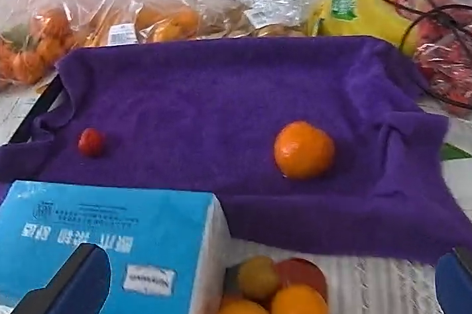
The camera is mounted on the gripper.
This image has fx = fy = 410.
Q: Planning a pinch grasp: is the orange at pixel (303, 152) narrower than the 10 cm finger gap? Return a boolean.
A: true
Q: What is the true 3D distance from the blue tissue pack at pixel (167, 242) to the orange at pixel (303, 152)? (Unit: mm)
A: approximately 120 mm
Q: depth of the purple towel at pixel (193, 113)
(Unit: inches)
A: approximately 14.8 in
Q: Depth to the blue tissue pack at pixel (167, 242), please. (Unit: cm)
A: approximately 20.8 cm
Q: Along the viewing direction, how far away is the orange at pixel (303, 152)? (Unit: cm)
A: approximately 28.8 cm
